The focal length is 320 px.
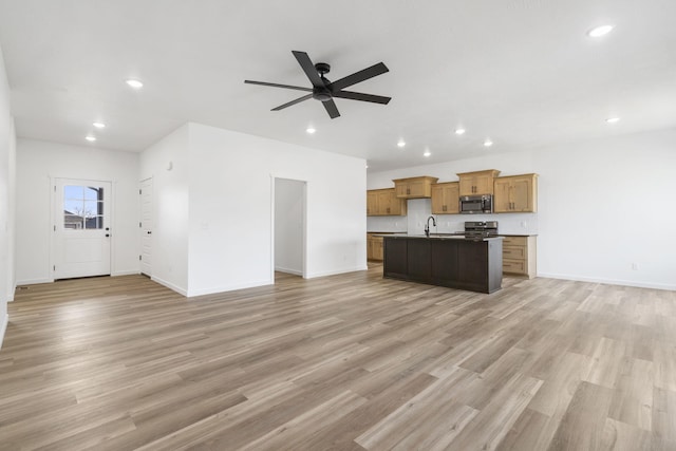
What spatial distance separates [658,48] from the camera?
2998mm

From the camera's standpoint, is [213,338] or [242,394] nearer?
[242,394]

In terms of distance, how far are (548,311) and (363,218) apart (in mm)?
4687

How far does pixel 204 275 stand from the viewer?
17.3 feet

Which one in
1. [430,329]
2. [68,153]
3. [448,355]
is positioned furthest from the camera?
[68,153]

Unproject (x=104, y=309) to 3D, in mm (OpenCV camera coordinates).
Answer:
(-3206, 1158, 4359)

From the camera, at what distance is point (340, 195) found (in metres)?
7.61

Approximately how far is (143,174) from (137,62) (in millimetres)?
4673

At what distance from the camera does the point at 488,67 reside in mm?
3377

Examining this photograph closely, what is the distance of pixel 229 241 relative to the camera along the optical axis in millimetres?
5586

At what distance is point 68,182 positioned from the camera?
6723mm

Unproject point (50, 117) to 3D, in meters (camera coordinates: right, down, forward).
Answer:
(-4.48, -1.68, 4.95)

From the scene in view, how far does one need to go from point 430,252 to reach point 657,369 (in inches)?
144

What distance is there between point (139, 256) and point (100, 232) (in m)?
0.93

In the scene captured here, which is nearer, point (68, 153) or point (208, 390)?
point (208, 390)

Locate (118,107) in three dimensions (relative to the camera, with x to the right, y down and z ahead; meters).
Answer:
(-3.09, -1.67, 4.48)

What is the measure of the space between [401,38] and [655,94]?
374 centimetres

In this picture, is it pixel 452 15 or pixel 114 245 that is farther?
pixel 114 245

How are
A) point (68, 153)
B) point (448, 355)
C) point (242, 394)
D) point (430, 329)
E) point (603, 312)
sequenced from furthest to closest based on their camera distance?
point (68, 153) > point (603, 312) > point (430, 329) > point (448, 355) > point (242, 394)

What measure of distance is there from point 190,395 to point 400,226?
27.1 feet

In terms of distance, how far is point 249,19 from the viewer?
8.45ft

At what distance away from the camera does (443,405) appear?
2.09m

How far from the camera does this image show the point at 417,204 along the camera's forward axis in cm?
938
